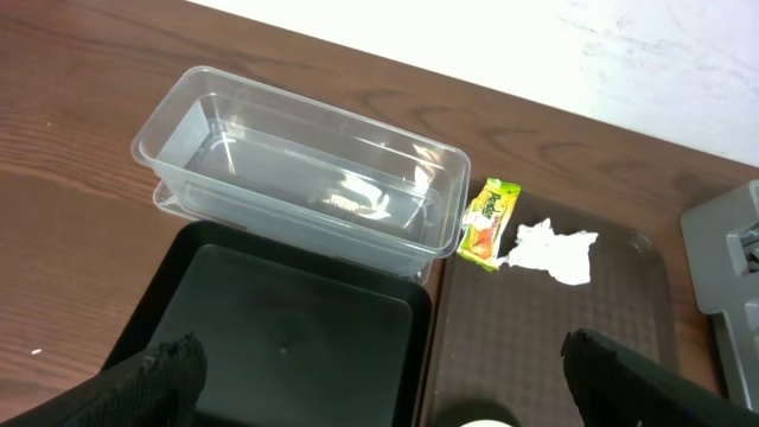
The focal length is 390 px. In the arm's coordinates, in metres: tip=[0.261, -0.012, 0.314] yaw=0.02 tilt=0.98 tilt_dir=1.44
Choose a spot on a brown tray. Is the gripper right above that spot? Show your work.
Brown tray: pixel (510, 313)
Spot straight below the gripper: (308, 407)
Offset right in the image ~ 0.226 m
Offset up in the image ~ 0.102 m
Image right, in the arm's axes = (cos(yaw), sin(yaw)) = (cos(0.02), sin(0.02)) = (1.000, 0.020)
Image up, in the arm's axes = (-sin(yaw), cos(yaw)) = (-0.020, 1.000)
Move = offset right * image right + offset up * image up = 0.226 * (1.000, 0.020) + 0.102 * (-0.020, 1.000) = (0.224, 0.107) m
Goal = tip + move = (0.261, -0.012) + (0.224, 0.107) = (0.485, 0.095) m
Distance to move = sqrt(0.224**2 + 0.107**2) = 0.248 m
Lined up (within 0.02 m)? 0.248 >= 0.02, so no
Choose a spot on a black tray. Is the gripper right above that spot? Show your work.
Black tray: pixel (310, 325)
Spot straight below the gripper: (308, 407)
Offset right in the image ~ -0.004 m
Offset up in the image ~ 0.077 m
Image right, in the arm's axes = (cos(yaw), sin(yaw)) = (cos(0.02), sin(0.02)) = (1.000, 0.020)
Image up, in the arm's axes = (-sin(yaw), cos(yaw)) = (-0.020, 1.000)
Move = offset right * image right + offset up * image up = -0.004 * (1.000, 0.020) + 0.077 * (-0.020, 1.000) = (-0.006, 0.077) m
Goal = tip + move = (0.261, -0.012) + (-0.006, 0.077) = (0.255, 0.065) m
Distance to move = sqrt((-0.006)**2 + 0.077**2) = 0.077 m
Lined up (within 0.02 m)? 0.077 >= 0.02, so no
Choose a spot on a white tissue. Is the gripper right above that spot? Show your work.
White tissue: pixel (547, 250)
Spot straight below the gripper: (308, 407)
Offset right in the image ~ 0.277 m
Offset up in the image ~ 0.178 m
Image right, in the arm's axes = (cos(yaw), sin(yaw)) = (cos(0.02), sin(0.02)) = (1.000, 0.020)
Image up, in the arm's axes = (-sin(yaw), cos(yaw)) = (-0.020, 1.000)
Move = offset right * image right + offset up * image up = 0.277 * (1.000, 0.020) + 0.178 * (-0.020, 1.000) = (0.273, 0.184) m
Goal = tip + move = (0.261, -0.012) + (0.273, 0.184) = (0.534, 0.172) m
Distance to move = sqrt(0.273**2 + 0.184**2) = 0.329 m
Lined up (within 0.02 m)? 0.329 >= 0.02, so no
